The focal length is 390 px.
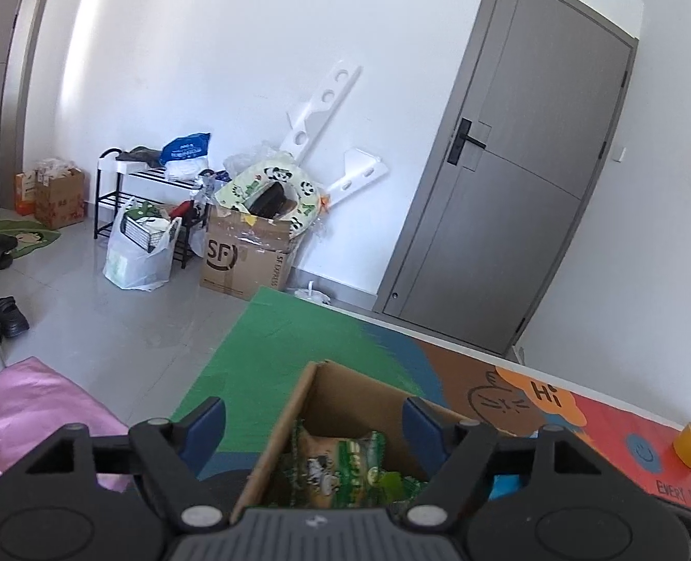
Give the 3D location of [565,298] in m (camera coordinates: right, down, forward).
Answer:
(1.093, 0.065, 1.692)

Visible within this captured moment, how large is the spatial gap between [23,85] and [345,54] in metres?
1.89

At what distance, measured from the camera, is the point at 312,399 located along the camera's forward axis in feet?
0.78

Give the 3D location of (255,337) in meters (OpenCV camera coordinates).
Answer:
(-0.095, 0.060, 0.398)

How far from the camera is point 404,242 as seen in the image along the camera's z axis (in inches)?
74.65

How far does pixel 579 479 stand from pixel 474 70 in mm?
1870

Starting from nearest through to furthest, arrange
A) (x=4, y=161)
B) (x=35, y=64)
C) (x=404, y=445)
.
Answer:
1. (x=404, y=445)
2. (x=35, y=64)
3. (x=4, y=161)

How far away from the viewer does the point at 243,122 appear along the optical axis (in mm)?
1720

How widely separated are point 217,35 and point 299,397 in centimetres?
194.7

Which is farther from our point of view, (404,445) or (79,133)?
(79,133)

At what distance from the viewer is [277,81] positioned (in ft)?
5.35

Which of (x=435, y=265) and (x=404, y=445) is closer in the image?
(x=404, y=445)

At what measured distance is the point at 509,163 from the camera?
1.69 m

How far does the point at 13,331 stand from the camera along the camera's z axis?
3.312 feet

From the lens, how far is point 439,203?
180.4 cm

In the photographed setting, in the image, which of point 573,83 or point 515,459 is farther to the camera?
point 573,83

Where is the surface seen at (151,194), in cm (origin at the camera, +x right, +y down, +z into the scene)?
(-101.3, -47.7, 182.7)

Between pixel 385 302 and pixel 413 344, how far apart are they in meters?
1.55

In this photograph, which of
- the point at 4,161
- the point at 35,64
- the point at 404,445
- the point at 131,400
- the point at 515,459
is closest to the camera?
the point at 515,459

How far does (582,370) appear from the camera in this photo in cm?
137.8

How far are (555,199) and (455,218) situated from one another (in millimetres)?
552

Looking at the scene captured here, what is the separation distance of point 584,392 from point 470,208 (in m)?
1.39

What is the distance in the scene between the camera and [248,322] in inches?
16.42
